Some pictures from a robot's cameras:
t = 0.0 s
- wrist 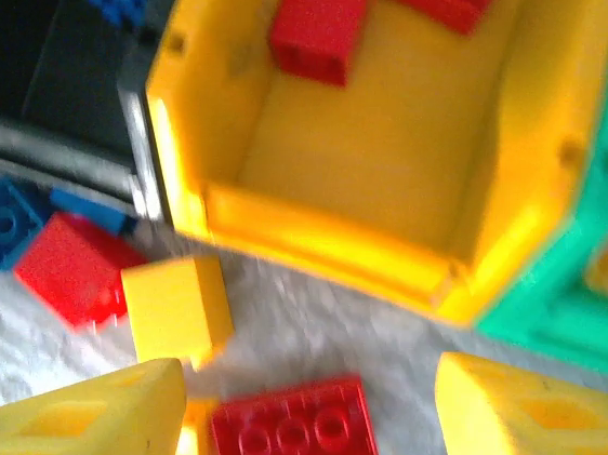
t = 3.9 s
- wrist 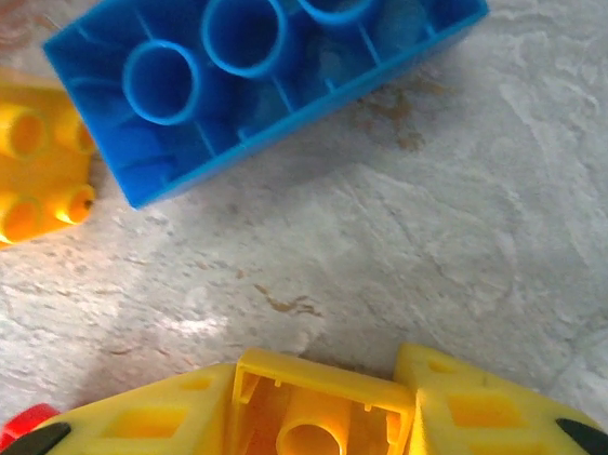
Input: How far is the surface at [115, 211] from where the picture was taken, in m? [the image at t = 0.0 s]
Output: about 0.192 metres
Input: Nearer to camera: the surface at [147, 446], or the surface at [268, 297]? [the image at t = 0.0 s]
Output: the surface at [147, 446]
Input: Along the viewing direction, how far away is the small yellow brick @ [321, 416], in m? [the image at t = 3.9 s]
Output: about 0.077 metres
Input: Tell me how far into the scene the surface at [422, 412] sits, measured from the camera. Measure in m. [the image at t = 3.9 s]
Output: about 0.066 metres
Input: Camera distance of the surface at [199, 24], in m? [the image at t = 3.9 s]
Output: about 0.074 metres
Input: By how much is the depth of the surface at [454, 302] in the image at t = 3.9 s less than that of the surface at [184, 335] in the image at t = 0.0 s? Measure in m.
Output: 0.078 metres
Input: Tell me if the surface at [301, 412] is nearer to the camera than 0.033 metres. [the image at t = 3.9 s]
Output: no
